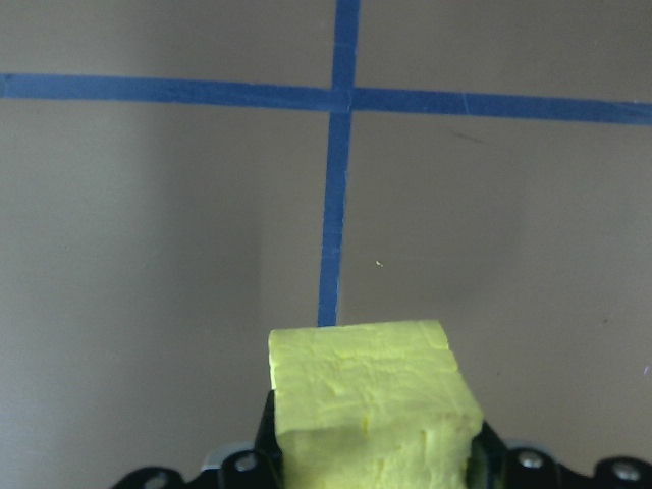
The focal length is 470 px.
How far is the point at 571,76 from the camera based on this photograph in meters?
0.209

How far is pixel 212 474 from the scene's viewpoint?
10.7 centimetres

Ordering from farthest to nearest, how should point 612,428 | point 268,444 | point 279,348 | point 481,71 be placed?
point 612,428
point 481,71
point 279,348
point 268,444

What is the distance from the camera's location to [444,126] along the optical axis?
21.5 cm

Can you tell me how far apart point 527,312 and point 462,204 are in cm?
7.3

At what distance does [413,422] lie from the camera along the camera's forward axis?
12.8 cm

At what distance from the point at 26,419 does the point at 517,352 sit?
274 mm

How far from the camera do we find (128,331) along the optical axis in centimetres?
24.3

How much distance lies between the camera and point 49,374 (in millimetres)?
250

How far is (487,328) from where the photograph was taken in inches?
9.99

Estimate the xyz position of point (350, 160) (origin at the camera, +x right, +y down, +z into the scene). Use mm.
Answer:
(9, -38, 218)

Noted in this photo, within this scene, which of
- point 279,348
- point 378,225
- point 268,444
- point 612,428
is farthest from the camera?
point 612,428

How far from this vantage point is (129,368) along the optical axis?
251mm

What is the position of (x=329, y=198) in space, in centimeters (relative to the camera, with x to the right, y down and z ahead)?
(-0.1, -2.1, 22.4)

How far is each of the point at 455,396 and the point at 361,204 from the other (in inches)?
4.42

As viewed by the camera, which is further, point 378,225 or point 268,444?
point 378,225

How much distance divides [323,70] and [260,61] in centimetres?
2.7

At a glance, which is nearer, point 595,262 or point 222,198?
point 222,198

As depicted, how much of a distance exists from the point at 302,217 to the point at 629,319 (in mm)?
186

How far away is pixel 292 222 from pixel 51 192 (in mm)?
112

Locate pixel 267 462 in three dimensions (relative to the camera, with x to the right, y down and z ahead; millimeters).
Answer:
(-15, 53, 113)

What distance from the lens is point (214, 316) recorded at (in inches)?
9.55
